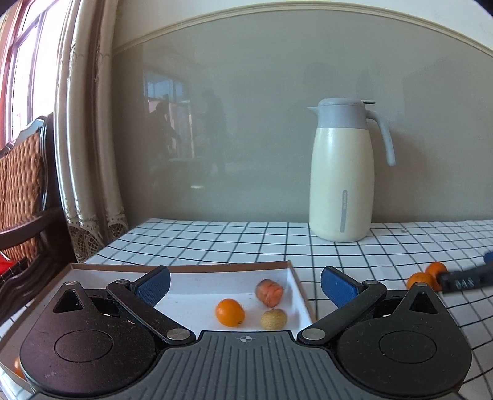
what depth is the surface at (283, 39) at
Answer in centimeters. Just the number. 43.7
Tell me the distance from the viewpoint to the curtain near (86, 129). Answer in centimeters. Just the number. 49.1
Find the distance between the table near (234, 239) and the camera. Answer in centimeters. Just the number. 47.0
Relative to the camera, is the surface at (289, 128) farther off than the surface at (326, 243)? yes
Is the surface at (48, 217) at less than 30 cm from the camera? no
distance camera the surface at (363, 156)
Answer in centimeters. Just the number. 37.2
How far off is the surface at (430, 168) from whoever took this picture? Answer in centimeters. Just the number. 44.4
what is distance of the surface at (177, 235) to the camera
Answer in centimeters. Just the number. 50.4
